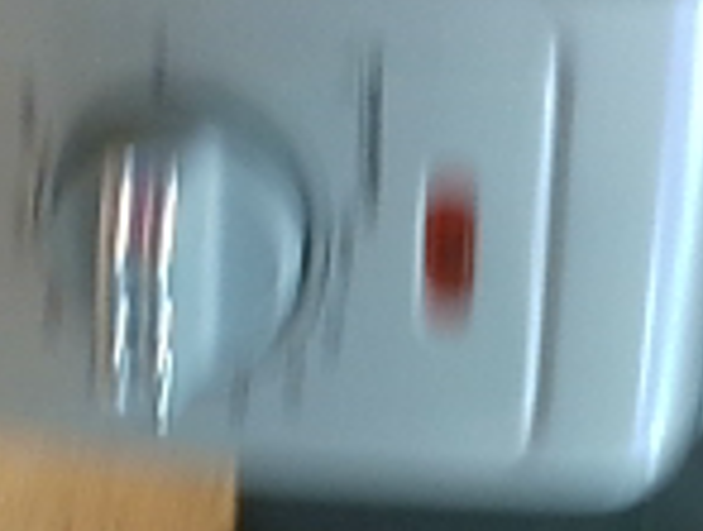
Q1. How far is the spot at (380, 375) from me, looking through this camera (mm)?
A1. About 216 mm.

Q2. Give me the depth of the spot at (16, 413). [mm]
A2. The camera is 233 mm from the spot at (16, 413).

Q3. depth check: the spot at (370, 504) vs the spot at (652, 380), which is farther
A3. I'd go with the spot at (370, 504).

